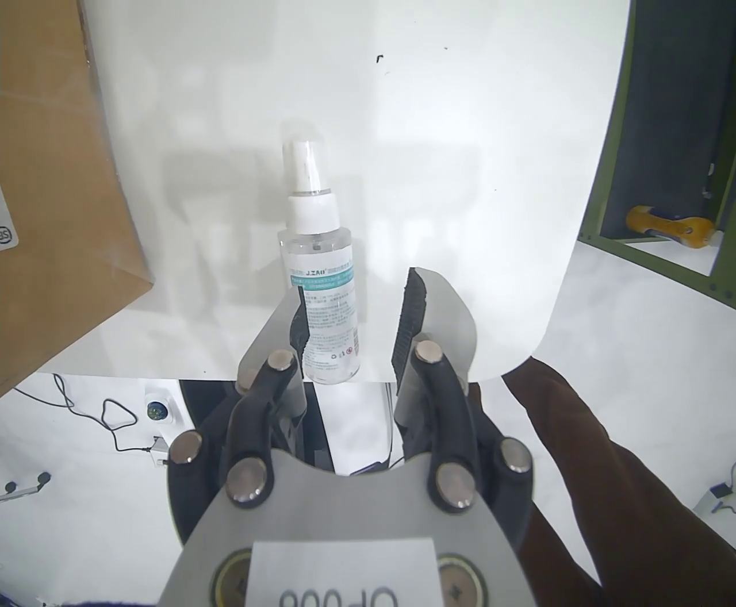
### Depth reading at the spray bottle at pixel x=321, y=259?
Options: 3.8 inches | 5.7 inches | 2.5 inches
5.7 inches

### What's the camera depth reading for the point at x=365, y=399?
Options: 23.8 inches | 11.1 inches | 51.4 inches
23.8 inches

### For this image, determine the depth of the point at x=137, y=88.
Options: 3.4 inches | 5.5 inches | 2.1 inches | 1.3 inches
5.5 inches

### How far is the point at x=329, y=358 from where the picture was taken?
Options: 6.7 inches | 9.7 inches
6.7 inches

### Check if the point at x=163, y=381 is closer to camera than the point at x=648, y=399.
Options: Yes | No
Yes

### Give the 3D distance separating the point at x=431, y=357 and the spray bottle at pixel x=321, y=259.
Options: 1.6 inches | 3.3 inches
3.3 inches

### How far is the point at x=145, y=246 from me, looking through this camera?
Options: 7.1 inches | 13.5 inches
7.1 inches

